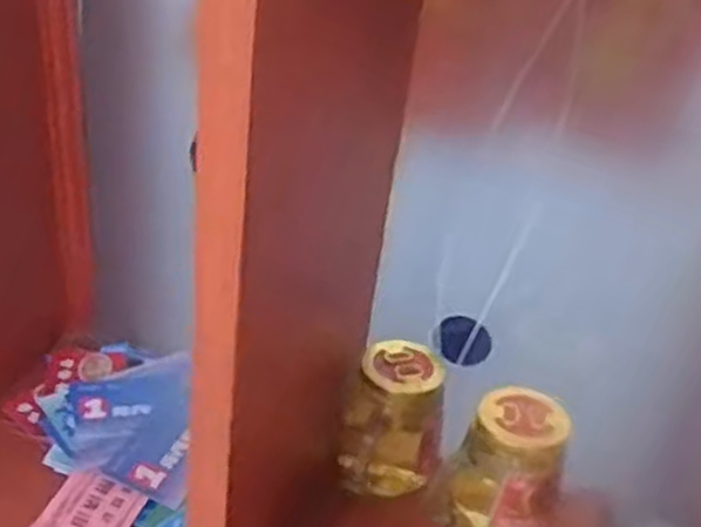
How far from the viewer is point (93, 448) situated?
56.2 cm

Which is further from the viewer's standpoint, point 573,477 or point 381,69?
point 573,477

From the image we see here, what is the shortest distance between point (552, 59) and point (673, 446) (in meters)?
0.240

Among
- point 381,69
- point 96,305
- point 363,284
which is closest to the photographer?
point 381,69

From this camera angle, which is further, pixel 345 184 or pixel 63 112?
pixel 63 112

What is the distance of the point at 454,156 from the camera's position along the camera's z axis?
57.1 centimetres

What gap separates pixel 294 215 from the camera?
50.4 cm

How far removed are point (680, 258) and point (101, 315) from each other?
0.395 meters

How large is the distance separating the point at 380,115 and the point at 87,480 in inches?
10.90

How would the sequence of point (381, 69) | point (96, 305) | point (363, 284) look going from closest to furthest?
point (381, 69)
point (363, 284)
point (96, 305)

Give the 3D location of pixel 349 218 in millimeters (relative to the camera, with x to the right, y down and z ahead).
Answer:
(-1, -24, 523)

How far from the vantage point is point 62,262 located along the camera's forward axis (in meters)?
0.650

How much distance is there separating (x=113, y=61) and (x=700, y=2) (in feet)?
1.094

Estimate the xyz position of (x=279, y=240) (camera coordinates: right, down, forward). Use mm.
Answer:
(-39, -13, 505)

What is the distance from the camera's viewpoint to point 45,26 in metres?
0.560

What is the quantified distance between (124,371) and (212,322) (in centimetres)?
29.7

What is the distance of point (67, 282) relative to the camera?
2.167 feet

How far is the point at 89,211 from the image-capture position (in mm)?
634

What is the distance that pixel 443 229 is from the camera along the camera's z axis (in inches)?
23.18

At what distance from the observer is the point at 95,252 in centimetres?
65.1

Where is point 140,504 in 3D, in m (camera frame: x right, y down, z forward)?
(-0.126, 0.144, 0.530)

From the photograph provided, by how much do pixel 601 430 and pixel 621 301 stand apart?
8.0cm
